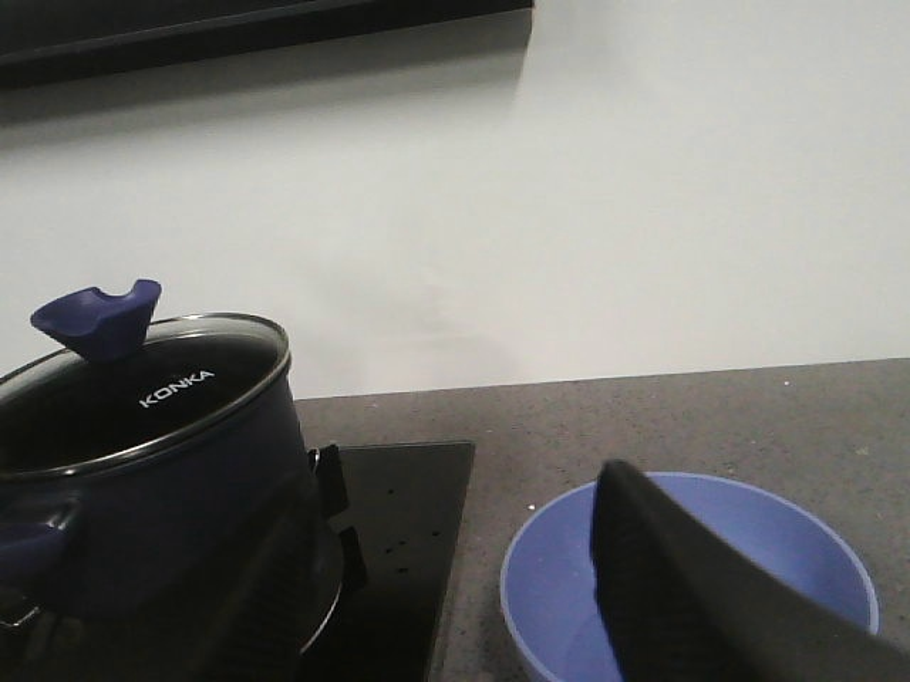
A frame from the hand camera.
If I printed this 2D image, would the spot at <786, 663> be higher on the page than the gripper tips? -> No.
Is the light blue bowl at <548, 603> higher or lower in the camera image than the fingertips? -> The light blue bowl at <548, 603> is lower in the camera image.
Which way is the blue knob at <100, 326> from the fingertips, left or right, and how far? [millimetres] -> The lateral offset of the blue knob at <100, 326> from the gripper fingertips is 170 millimetres left.
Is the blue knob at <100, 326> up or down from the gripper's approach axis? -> In gripper coordinates, the vertical direction toward the blue knob at <100, 326> is down.
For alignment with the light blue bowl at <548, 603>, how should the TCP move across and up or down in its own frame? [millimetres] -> To center the light blue bowl at <548, 603> on the tool axis, the gripper moves 43 millimetres right and 169 millimetres down.
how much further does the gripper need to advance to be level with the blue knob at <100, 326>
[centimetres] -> Along the tool axis, the blue knob at <100, 326> sits beyond the tool tip by 21.9 centimetres.
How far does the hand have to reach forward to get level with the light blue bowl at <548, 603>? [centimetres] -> Ignoring sideways offset, the light blue bowl at <548, 603> is ahead of the fingertips along the gripper's axis by 16.6 centimetres.
